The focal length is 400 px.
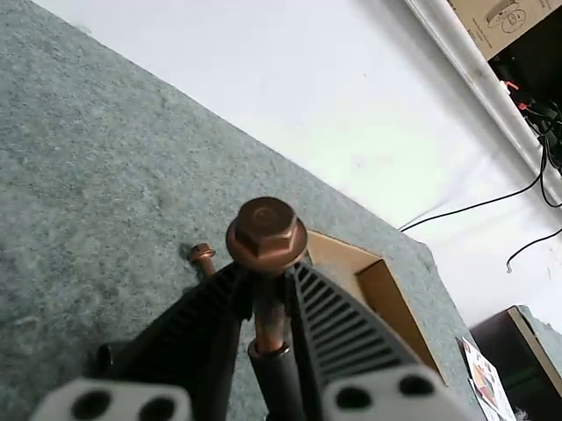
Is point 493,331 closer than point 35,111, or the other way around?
point 35,111

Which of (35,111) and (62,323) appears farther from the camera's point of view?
(35,111)

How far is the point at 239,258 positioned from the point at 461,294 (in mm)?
1066

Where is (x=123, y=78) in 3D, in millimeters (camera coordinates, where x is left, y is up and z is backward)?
(147, 124, -369)

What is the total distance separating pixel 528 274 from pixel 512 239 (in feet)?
0.729

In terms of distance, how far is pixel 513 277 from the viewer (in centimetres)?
103.1

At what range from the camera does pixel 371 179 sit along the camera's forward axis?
65.5cm

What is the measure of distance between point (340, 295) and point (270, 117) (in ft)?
1.415

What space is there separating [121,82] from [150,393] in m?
0.349

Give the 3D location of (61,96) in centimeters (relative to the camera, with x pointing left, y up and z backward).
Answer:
(16.5, 8.6, -29.7)

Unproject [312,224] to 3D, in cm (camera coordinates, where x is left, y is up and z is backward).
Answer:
(-3.6, -1.5, -46.9)

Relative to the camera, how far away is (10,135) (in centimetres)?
24.3

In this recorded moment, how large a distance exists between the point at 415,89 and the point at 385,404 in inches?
20.75

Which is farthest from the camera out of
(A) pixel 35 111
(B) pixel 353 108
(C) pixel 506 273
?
(C) pixel 506 273

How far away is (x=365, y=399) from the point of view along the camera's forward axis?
75 millimetres

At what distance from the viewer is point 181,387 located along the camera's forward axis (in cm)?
7.8

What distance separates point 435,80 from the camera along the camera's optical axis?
52.7 centimetres

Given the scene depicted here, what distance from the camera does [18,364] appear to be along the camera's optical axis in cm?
17.2

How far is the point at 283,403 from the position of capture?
5.59 inches

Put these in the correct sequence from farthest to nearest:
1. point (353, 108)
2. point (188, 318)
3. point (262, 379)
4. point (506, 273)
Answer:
point (506, 273), point (353, 108), point (262, 379), point (188, 318)

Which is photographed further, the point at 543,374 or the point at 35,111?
the point at 543,374

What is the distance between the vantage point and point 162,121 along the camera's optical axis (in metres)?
0.372

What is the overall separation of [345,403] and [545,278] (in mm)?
1237
